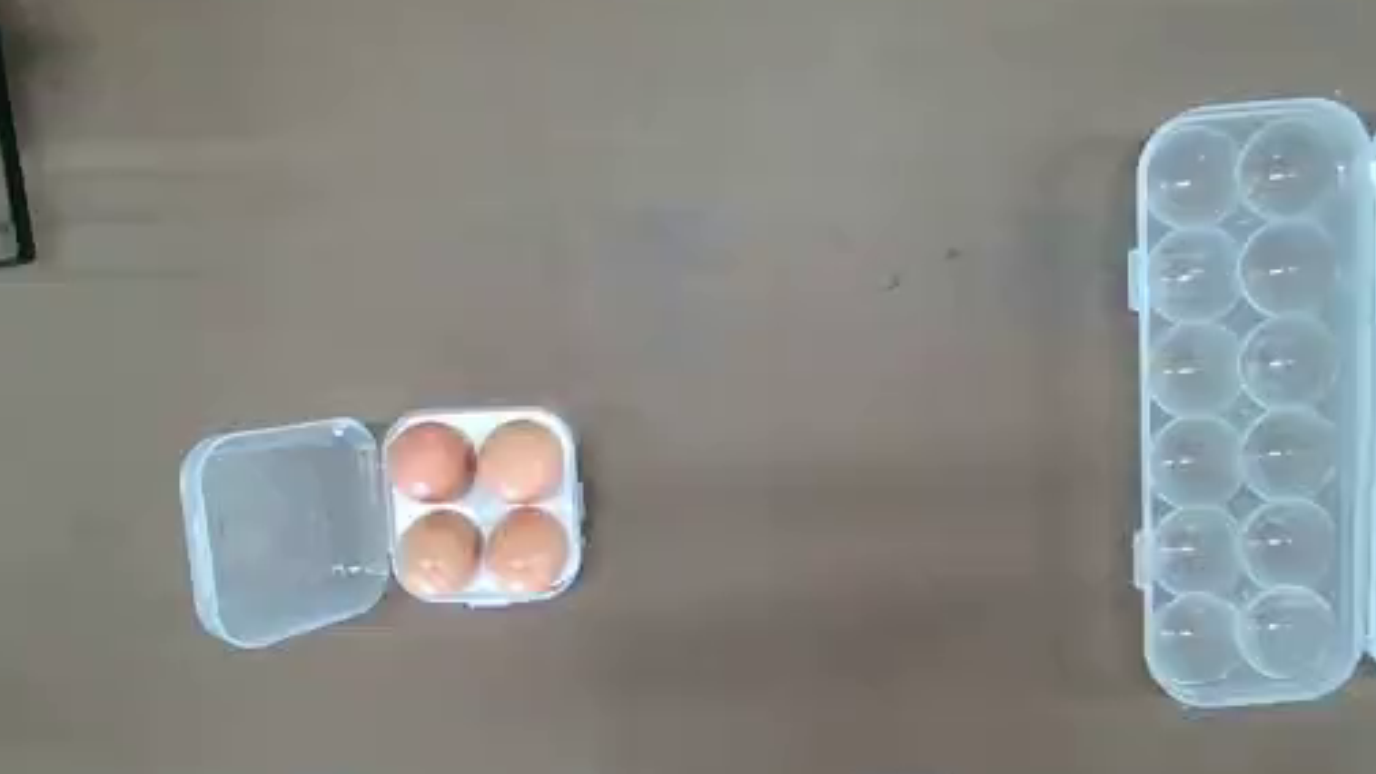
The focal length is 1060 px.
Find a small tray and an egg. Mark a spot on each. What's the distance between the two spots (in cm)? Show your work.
Small tray: pixel (1339, 290), depth: about 52.7 cm
Egg: pixel (429, 453), depth: about 52.9 cm
Offset across the image: about 46.6 cm
Depth offset = 52.9 - 52.7 = 0.2 cm
Total distance = sqrt(offset across the image^2 + depth offset^2) = sqrt(46.6^2 + 0.2^2) = 46.6 cm
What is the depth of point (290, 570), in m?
0.539
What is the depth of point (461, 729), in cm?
60.9
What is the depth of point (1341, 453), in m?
0.542
